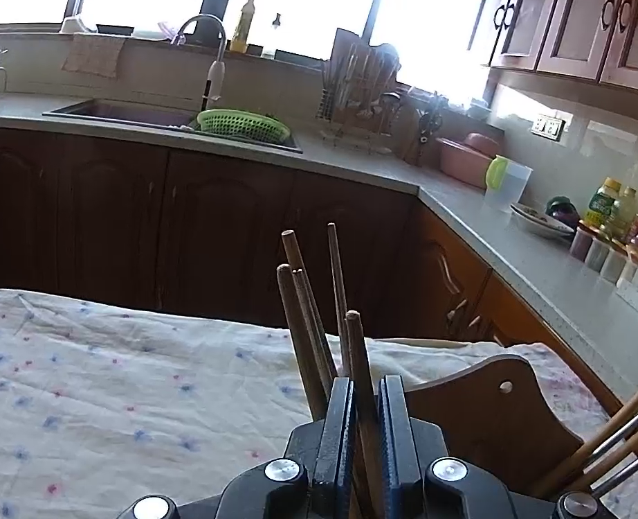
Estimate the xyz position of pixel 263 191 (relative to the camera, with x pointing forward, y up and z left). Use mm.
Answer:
(1156, 185, 154)

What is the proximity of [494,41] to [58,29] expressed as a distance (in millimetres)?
1797

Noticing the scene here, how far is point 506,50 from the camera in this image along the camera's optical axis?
4.159ft

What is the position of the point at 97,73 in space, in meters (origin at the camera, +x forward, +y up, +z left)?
(1.403, 0.731, 0.883)

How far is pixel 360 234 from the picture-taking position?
1.240m

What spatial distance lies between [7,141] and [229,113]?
0.691 meters

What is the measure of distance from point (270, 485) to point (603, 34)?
1.242 m

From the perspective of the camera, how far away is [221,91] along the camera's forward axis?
1.524 meters

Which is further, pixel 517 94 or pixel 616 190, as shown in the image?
pixel 517 94

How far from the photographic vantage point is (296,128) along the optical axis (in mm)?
1551

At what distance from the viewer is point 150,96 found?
148.1 centimetres

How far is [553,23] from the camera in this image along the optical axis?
40.72 inches

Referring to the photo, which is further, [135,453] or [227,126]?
[227,126]

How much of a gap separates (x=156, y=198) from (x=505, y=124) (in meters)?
1.458

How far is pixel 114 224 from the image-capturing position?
3.702 feet

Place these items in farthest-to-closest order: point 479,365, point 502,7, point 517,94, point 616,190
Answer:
1. point 517,94
2. point 502,7
3. point 616,190
4. point 479,365

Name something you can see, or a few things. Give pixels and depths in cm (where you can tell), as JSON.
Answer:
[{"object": "cloth-covered table", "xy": [70, 415], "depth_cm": 29.4}, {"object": "brown wooden chopstick", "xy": [358, 372]}]

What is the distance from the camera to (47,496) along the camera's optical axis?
0.220m
